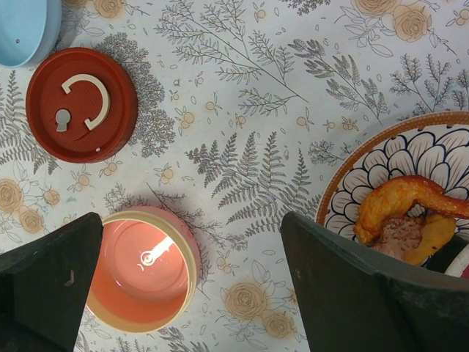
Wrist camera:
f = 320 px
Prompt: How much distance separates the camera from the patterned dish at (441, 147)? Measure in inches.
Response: Approximately 10.5 in

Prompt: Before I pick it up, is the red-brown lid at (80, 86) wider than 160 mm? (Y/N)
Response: N

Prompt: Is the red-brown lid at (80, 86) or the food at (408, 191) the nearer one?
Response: The food

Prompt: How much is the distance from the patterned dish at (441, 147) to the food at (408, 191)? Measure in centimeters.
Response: Approximately 4.8 cm

